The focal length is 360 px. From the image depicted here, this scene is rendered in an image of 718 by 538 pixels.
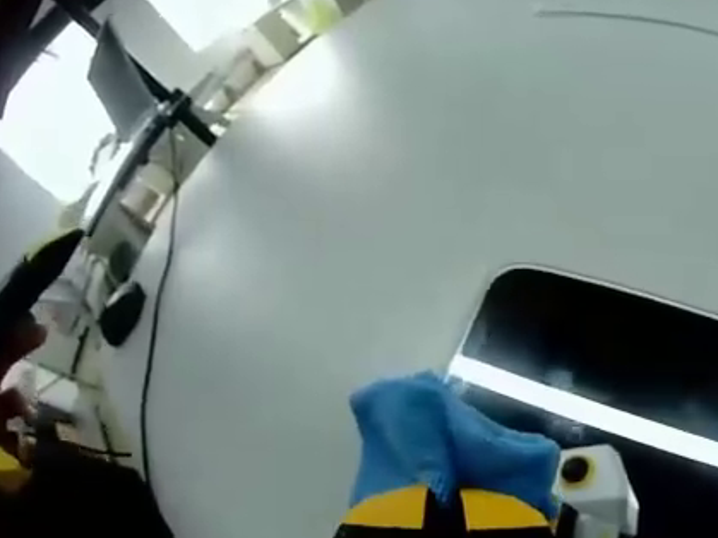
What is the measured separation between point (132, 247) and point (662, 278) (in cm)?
224.5

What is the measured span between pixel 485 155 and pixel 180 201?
46.2cm

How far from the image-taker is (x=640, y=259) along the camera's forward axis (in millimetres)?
125

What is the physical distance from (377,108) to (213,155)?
1.092 ft

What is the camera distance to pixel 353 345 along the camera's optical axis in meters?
0.185

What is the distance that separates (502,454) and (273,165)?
340 mm

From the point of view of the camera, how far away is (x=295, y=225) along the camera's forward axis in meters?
0.273

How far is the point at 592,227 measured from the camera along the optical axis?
146 millimetres

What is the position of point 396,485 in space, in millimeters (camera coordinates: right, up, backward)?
(10, -70, -101)

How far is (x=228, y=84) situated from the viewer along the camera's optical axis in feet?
13.683

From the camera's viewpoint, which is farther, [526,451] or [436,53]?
[436,53]

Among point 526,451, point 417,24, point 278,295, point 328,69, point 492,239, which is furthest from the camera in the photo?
point 328,69

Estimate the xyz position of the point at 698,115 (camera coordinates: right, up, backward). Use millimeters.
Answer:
(203, 113, -138)

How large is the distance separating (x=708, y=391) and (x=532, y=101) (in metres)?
0.212

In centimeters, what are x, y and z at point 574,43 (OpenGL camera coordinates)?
(17.3, 21.1, -23.3)

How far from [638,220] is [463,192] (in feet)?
0.323

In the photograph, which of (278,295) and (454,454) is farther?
(278,295)

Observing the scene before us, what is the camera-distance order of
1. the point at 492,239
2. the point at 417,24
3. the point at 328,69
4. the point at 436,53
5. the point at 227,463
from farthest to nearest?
the point at 328,69 → the point at 417,24 → the point at 436,53 → the point at 227,463 → the point at 492,239

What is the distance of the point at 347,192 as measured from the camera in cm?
26.0

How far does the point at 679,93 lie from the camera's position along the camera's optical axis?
15.4cm

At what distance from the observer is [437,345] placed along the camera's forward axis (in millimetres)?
159

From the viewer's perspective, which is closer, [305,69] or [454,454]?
[454,454]

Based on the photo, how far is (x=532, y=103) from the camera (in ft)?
0.701
